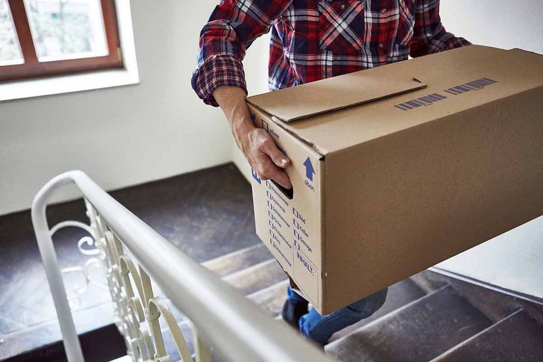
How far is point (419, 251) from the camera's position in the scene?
810 mm

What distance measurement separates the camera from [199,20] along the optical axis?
259 cm

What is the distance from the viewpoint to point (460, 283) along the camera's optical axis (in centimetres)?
149

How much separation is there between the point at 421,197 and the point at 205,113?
2265 mm

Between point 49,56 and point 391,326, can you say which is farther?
point 49,56

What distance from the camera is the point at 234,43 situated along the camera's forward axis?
923 millimetres

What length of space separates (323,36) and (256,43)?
1.70m

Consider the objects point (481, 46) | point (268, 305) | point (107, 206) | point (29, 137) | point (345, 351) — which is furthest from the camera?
point (29, 137)

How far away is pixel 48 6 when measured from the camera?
246 cm

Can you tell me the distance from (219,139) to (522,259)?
207 cm

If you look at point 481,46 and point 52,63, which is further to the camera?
point 52,63

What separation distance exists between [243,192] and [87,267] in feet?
3.59

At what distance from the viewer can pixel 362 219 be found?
27.2 inches

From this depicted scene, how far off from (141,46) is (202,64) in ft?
5.90

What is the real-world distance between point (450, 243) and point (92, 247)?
2.04 meters

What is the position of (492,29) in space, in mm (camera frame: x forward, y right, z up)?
(1208, 587, 402)

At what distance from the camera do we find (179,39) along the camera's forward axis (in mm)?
2586

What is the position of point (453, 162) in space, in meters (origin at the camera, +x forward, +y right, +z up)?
(0.74, 0.29, 0.03)

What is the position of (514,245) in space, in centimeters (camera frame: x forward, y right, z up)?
(129, 69, -18)

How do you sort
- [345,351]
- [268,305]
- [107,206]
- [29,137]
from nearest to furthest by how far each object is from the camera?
[107,206]
[345,351]
[268,305]
[29,137]

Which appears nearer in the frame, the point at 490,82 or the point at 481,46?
the point at 490,82

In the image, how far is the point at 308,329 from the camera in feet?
4.24

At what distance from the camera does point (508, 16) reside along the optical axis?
3.81 ft
